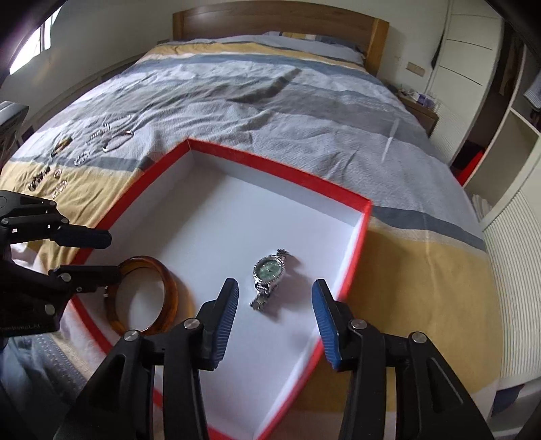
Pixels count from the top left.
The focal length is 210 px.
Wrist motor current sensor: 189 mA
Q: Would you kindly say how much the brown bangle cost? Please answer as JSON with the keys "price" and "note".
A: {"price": null, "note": "The price cannot be told from the photo."}
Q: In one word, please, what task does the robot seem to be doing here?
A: Sorting
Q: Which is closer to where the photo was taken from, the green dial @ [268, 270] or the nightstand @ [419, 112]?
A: The green dial
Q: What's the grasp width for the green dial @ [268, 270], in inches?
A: 0.7 in
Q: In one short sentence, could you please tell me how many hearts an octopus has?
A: An octopus has three hearts.
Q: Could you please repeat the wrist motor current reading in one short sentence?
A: The wrist motor current reading is 189 mA.
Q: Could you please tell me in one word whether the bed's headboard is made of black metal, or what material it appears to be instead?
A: Wood
